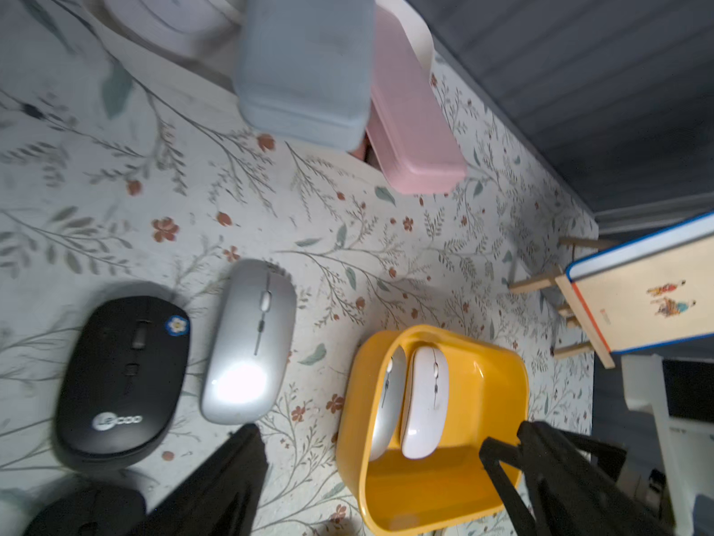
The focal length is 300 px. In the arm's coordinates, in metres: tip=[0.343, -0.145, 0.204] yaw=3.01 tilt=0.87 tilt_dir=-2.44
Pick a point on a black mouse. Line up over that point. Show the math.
Black mouse: pixel (123, 379)
Where the gripper would land: (250, 364)
Error right in the picture ≈ -0.072 m
Error up in the picture ≈ 0.001 m
Picture right, in the arm's axes = (cos(yaw), sin(yaw)) = (cos(3.01), sin(3.01)) = (-0.991, 0.131)
Picture up, in the arm's axes = (-sin(yaw), cos(yaw)) = (-0.131, -0.991)
Move = error right × picture right + error up × picture up = -0.072 × (-0.991, 0.131) + 0.001 × (-0.131, -0.991) = (0.071, -0.010) m
New position = tip + move = (0.343, -0.145) + (0.071, -0.010) = (0.414, -0.155) m
Distance to move = √(0.071² + (-0.010)²) = 0.072 m
Already lined up (within 0.02 m)? 0.072 ≥ 0.02, so no
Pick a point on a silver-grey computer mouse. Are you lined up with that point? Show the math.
Silver-grey computer mouse: pixel (245, 368)
Where the gripper would land: (250, 364)
Error right in the picture ≈ -0.003 m
Error up in the picture ≈ -0.002 m
Picture right, in the arm's axes = (cos(yaw), sin(yaw)) = (cos(3.01), sin(3.01)) = (-0.991, 0.131)
Picture up, in the arm's axes = (-sin(yaw), cos(yaw)) = (-0.131, -0.991)
Move = error right × picture right + error up × picture up = -0.003 × (-0.991, 0.131) + (-0.002) × (-0.131, -0.991) = (0.003, 0.002) m
New position = tip + move = (0.343, -0.145) + (0.003, 0.002) = (0.346, -0.143) m
Distance to move = √(0.003² + 0.002²) = 0.004 m
Lined up (within 0.02 m)? 0.004 < 0.02, so yes
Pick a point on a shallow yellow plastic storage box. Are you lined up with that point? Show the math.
Shallow yellow plastic storage box: pixel (416, 495)
Where the gripper would land: (250, 364)
Error right in the picture ≈ 0.158 m
Error up in the picture ≈ -0.133 m
Picture right, in the arm's axes = (cos(yaw), sin(yaw)) = (cos(3.01), sin(3.01)) = (-0.991, 0.131)
Picture up, in the arm's axes = (-sin(yaw), cos(yaw)) = (-0.131, -0.991)
Move = error right × picture right + error up × picture up = 0.158 × (-0.991, 0.131) + (-0.133) × (-0.131, -0.991) = (-0.139, 0.153) m
New position = tip + move = (0.343, -0.145) + (-0.139, 0.153) = (0.204, 0.008) m
Distance to move = √((-0.139)² + 0.153²) = 0.207 m
Lined up (within 0.02 m)? 0.207 ≥ 0.02, so no
